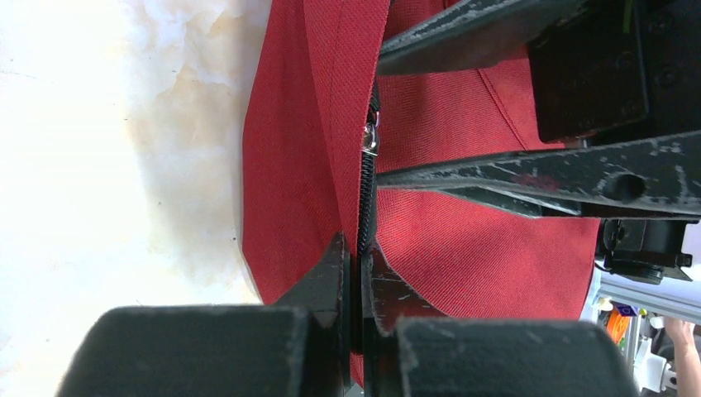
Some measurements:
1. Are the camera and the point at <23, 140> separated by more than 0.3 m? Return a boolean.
false
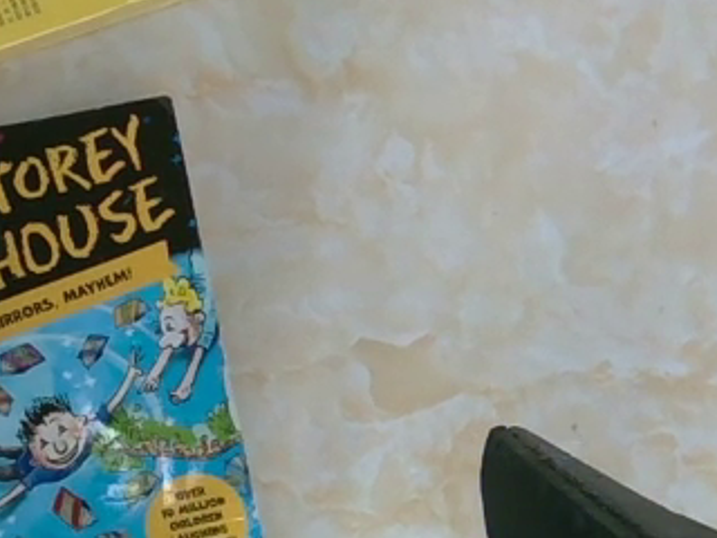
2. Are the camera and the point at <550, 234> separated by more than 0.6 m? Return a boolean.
false
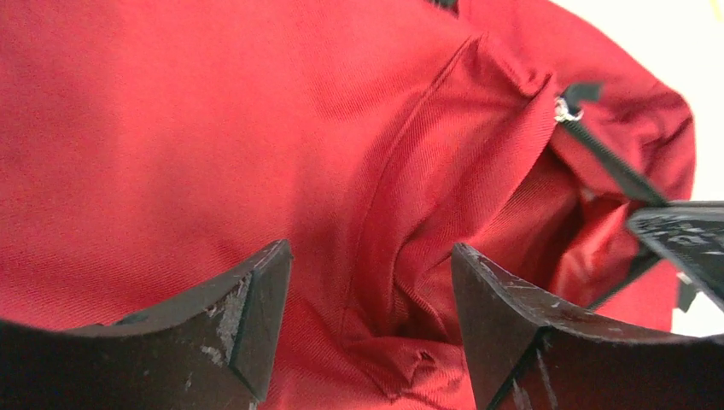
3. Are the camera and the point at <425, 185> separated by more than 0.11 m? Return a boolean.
true
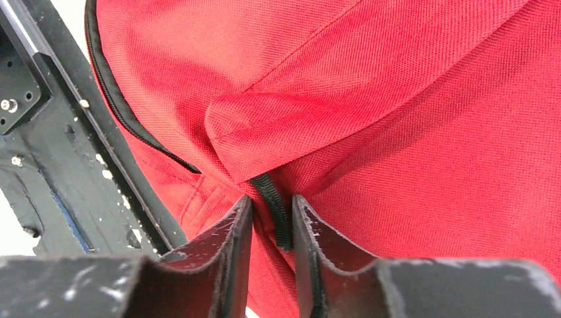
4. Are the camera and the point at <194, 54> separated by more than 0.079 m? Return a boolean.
true
